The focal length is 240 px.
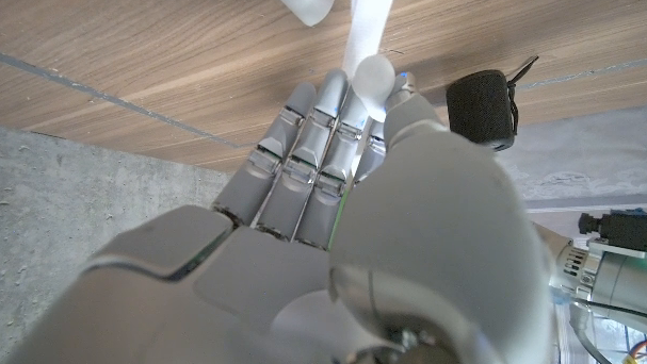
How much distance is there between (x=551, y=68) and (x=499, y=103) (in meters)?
0.11

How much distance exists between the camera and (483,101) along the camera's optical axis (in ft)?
1.13

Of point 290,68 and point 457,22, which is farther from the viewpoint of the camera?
point 290,68

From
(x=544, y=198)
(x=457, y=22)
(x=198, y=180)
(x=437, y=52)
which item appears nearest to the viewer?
(x=457, y=22)

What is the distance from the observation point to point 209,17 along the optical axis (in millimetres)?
216

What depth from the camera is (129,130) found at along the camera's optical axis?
16.88 inches

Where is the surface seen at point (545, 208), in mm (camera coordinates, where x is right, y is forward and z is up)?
(542, 582, -60)

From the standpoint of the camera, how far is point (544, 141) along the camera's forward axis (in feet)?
2.00

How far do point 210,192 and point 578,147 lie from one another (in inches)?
40.25

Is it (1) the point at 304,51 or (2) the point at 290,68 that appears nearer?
(1) the point at 304,51

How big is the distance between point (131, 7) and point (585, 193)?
87.7 centimetres

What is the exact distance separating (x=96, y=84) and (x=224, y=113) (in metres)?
0.16

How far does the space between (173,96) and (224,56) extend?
0.12 m

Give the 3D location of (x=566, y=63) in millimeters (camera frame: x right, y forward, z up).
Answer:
(349, 348, 157)

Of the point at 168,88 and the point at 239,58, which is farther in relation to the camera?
the point at 168,88

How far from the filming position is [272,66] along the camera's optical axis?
29.2 cm

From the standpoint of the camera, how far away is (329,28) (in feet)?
0.79

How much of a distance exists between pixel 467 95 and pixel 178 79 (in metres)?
0.40

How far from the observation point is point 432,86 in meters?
0.38

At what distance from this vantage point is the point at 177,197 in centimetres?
66.0

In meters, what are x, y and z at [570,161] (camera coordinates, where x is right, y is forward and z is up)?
(0.605, 0.586, 0.046)

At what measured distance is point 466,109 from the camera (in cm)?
35.5

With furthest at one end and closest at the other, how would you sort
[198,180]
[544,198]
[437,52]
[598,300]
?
1. [198,180]
2. [544,198]
3. [437,52]
4. [598,300]
